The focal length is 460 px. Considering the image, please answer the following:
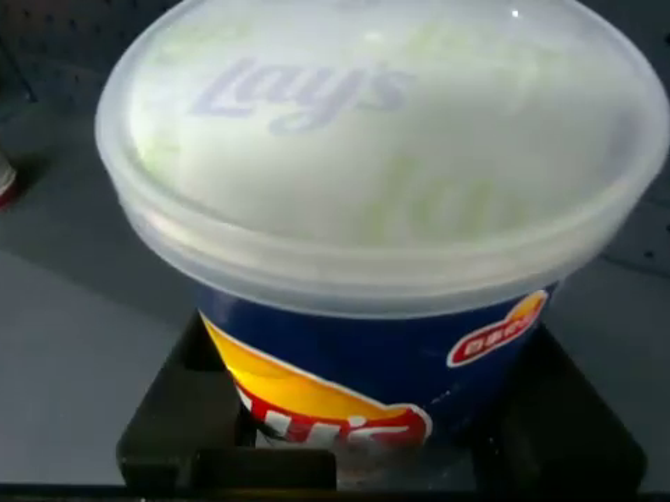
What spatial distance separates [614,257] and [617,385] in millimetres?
85

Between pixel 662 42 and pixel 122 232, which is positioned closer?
pixel 662 42

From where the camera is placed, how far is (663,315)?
0.270 m

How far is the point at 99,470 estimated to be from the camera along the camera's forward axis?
0.717 ft

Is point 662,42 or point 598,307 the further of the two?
point 598,307

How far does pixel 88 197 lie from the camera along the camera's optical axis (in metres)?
0.343

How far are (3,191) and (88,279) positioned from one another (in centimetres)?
11.0

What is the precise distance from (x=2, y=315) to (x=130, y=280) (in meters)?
0.079

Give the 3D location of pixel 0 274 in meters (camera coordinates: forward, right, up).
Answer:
(0.298, -0.223, -0.015)

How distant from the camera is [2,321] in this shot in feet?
0.898

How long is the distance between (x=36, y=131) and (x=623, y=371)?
46.9cm

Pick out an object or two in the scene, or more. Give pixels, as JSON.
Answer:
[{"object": "blue can", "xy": [345, 349]}]

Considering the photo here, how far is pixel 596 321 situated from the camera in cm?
26.7

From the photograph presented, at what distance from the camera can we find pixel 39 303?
0.283 m

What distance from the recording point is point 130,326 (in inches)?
10.65

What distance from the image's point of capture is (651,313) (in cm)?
27.1

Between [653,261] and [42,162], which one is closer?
[653,261]

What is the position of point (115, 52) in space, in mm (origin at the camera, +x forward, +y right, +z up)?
(347, -169, 153)
